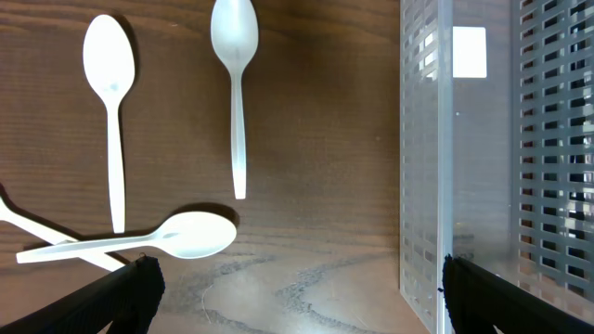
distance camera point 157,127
24.4 cm
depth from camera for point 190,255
23.8 cm
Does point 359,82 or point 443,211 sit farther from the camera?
point 359,82
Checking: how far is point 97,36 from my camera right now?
22.9 cm
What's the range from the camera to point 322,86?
25.6 cm
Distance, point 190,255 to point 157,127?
10.6 cm
